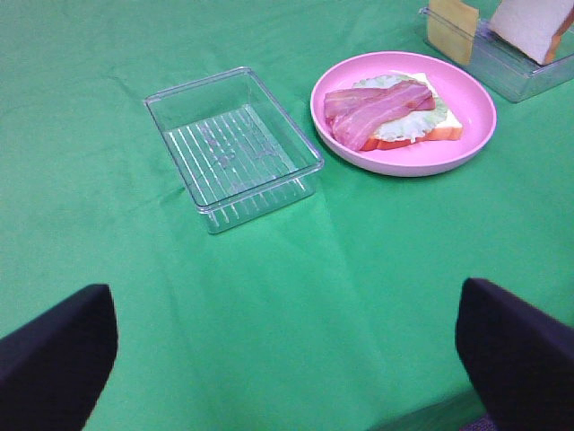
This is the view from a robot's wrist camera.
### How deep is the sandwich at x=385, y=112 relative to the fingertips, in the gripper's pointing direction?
About 404 mm

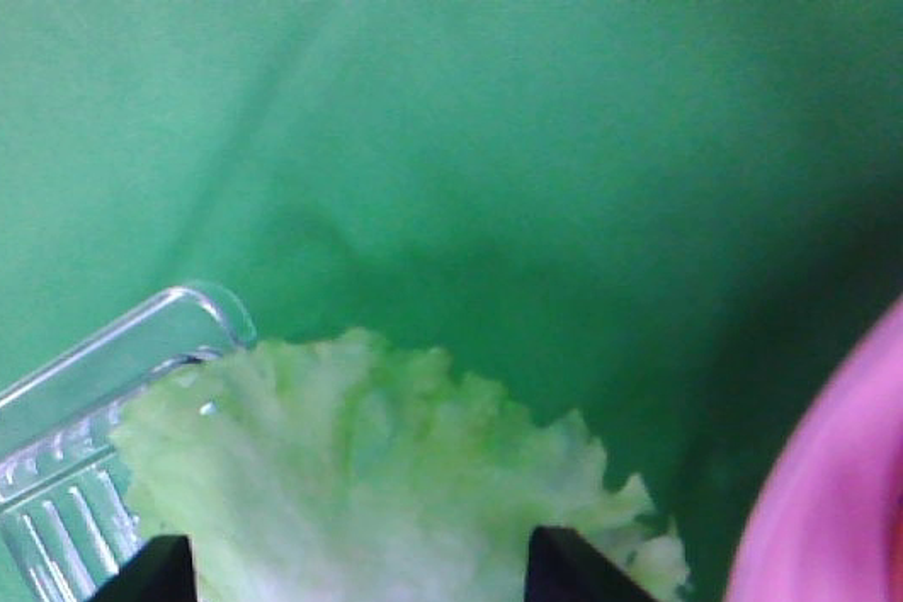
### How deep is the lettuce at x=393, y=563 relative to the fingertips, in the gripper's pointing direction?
About 8 mm

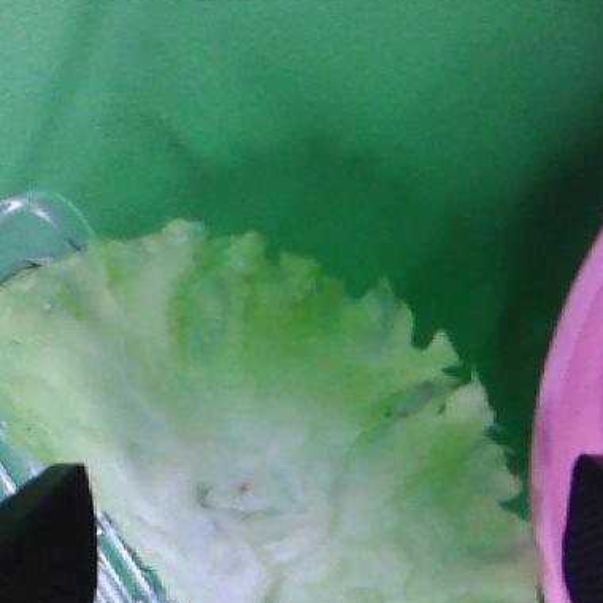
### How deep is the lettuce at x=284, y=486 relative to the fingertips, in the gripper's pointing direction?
About 10 mm

